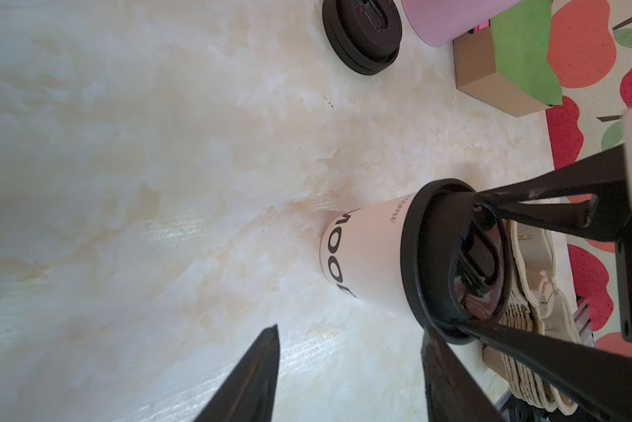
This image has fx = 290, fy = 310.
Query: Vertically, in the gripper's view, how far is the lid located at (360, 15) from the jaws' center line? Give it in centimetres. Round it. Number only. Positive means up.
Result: 9
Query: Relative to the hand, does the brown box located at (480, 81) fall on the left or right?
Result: right
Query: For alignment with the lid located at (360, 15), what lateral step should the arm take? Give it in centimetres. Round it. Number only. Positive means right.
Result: 1
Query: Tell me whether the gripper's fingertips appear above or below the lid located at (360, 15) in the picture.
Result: below
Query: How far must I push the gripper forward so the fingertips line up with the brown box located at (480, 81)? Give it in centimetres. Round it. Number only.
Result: 34
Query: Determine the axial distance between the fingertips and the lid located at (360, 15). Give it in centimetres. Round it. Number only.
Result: 23
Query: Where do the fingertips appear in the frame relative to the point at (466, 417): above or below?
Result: above
